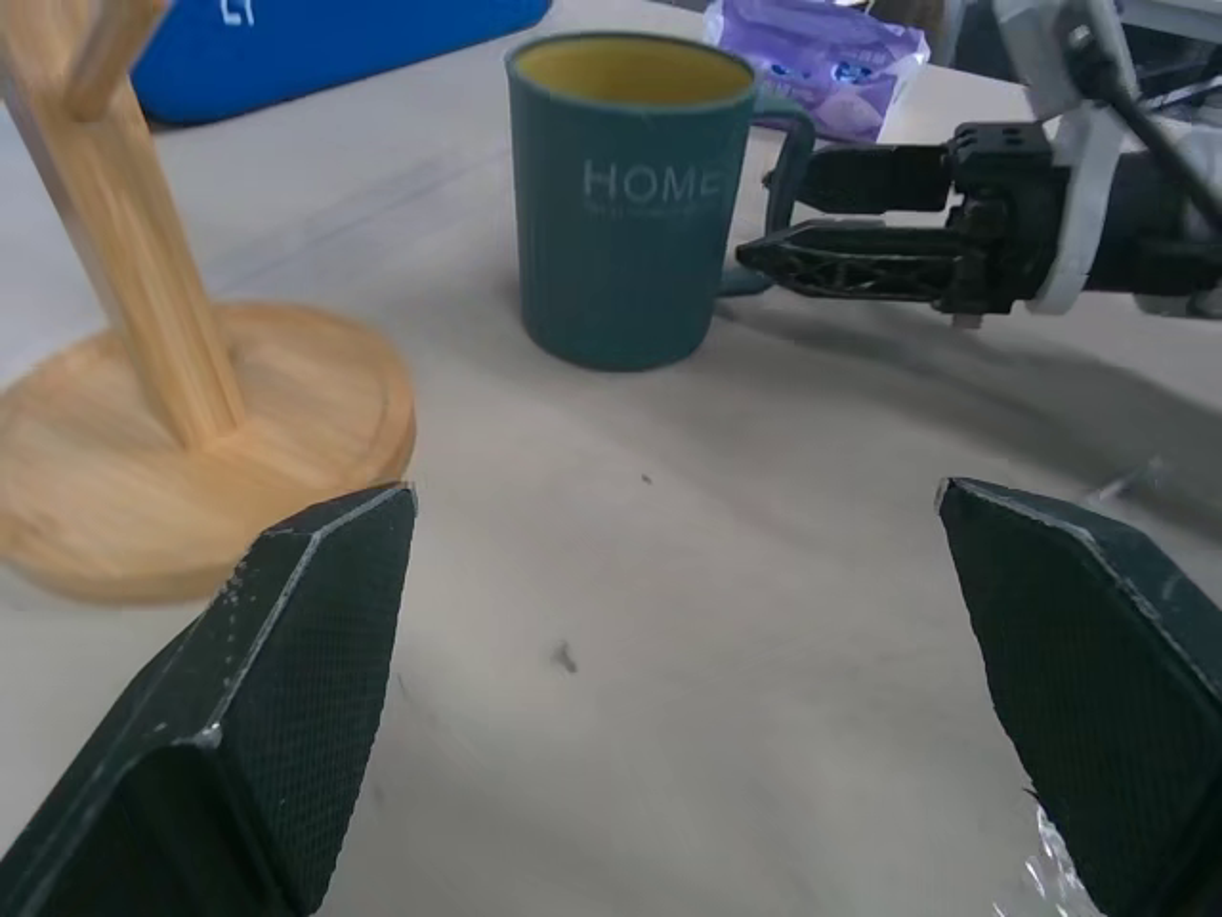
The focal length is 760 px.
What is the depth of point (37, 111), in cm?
15.4
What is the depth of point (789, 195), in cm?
27.4
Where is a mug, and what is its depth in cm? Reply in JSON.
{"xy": [631, 190], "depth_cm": 21.6}
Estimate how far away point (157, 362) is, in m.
0.192
